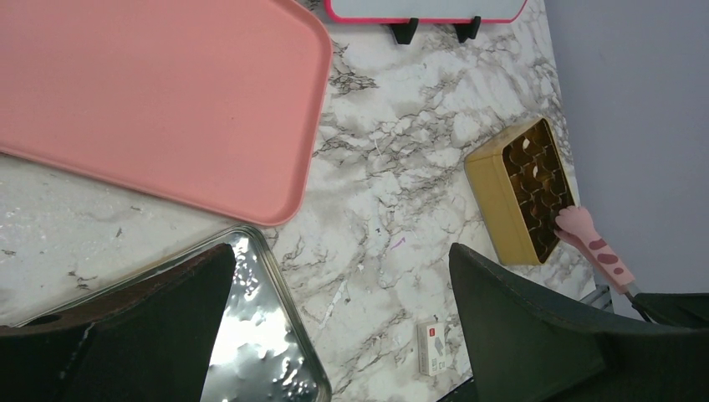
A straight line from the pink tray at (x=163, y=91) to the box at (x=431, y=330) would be 35.3 centimetres long.
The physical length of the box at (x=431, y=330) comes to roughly 5.7 centimetres.
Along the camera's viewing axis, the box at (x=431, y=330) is 41.1 centimetres out.
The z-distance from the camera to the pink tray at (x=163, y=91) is 27.5 centimetres.
